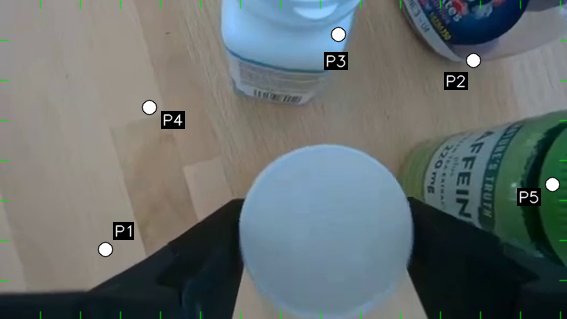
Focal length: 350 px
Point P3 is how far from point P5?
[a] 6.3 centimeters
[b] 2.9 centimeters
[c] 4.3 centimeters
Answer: a
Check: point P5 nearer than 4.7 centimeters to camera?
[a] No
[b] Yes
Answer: a
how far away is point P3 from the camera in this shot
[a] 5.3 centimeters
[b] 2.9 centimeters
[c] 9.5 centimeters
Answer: c
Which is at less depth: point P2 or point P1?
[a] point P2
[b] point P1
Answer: a
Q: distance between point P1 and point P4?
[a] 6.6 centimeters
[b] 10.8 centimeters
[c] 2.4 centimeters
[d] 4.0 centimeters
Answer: b
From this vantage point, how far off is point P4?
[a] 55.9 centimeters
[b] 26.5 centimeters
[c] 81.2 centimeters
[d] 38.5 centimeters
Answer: b
